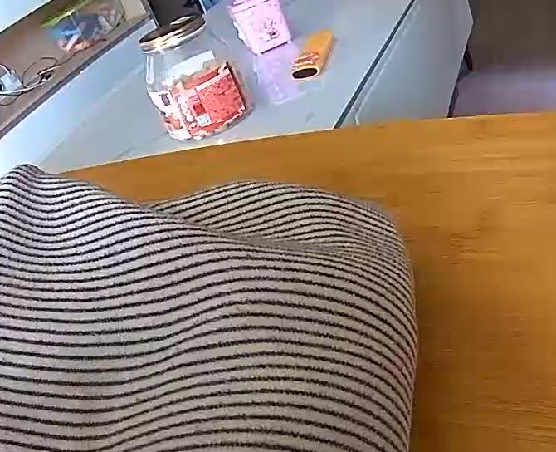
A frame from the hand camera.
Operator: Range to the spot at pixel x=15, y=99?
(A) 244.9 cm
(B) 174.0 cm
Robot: A
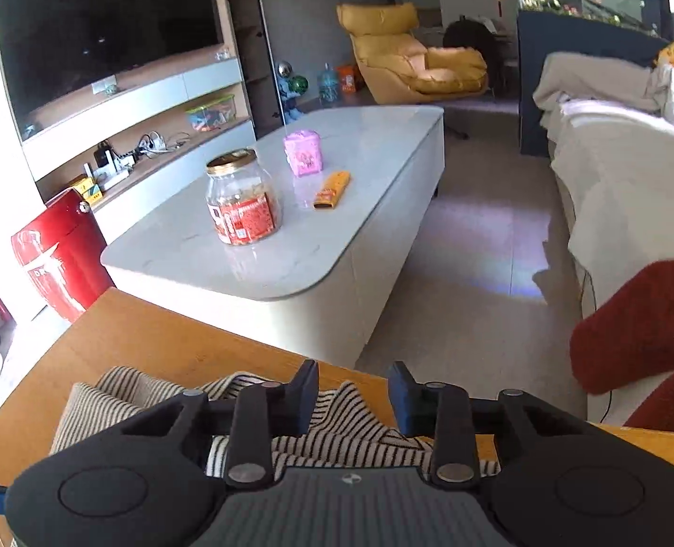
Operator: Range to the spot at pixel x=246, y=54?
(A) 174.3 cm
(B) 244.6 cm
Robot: B
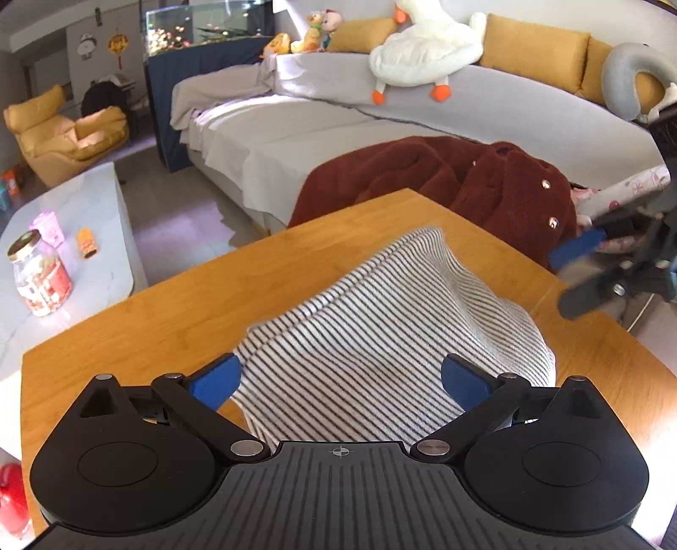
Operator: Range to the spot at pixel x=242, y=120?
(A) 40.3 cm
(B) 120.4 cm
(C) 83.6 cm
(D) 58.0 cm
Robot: B
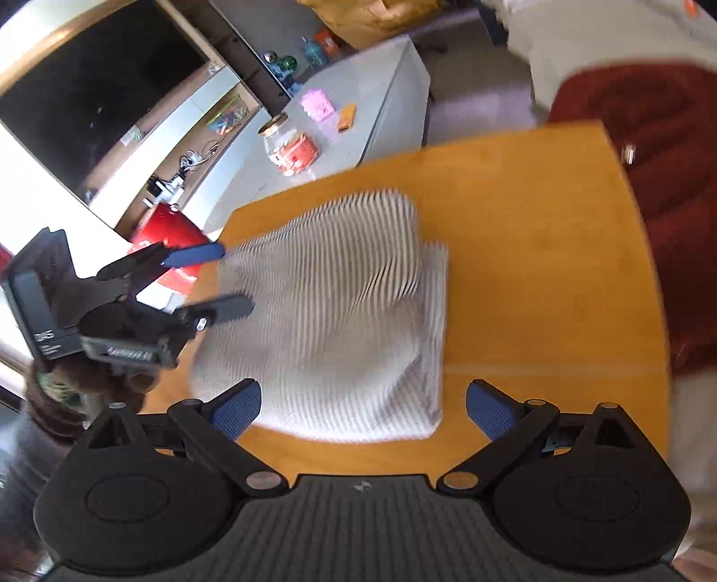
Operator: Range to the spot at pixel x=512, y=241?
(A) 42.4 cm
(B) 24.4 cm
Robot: B
